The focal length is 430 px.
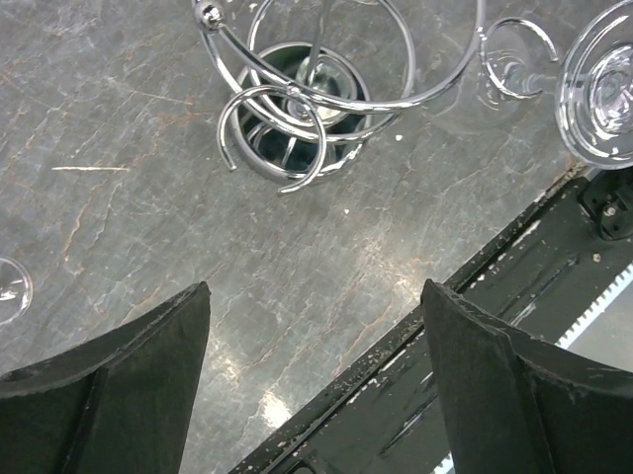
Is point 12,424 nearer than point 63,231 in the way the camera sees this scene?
Yes

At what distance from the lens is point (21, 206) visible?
40.1 cm

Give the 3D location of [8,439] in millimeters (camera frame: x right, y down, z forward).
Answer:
(-39, 25, 54)

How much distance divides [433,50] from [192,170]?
289 mm

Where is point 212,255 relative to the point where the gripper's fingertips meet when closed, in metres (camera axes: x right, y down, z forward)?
(-0.102, -0.001, 0.273)

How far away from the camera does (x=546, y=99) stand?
0.482 metres

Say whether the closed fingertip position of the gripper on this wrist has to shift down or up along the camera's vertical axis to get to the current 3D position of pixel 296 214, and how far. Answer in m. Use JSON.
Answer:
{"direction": "up", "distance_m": 0.041}

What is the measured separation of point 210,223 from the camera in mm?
424

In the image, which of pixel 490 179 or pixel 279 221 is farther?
pixel 490 179

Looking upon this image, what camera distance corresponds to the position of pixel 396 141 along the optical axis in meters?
0.455

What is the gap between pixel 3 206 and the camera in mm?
399

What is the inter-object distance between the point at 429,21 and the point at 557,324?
362 millimetres

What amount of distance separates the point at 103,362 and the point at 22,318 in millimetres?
395

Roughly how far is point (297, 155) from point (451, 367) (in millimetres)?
343

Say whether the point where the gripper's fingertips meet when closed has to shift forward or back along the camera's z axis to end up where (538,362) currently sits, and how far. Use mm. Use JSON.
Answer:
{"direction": "back", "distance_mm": 70}

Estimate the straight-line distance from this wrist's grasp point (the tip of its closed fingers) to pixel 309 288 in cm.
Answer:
28.6

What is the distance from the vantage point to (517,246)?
466 millimetres

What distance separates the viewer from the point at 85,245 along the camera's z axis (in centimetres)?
40.7

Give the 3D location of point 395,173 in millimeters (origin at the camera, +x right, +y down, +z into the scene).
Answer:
(83, -67, 453)

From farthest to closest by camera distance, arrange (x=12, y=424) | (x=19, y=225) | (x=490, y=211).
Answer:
(x=490, y=211), (x=19, y=225), (x=12, y=424)

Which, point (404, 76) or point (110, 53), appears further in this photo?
point (404, 76)

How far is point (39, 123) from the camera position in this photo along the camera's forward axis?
40.7cm

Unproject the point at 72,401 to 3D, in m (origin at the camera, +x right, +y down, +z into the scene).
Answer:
(-0.038, 0.026, 0.066)

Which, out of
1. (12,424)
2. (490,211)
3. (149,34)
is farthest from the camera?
(490,211)

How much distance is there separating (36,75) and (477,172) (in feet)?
1.491

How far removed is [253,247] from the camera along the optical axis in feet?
1.406

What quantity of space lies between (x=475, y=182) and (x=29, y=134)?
1.477 feet
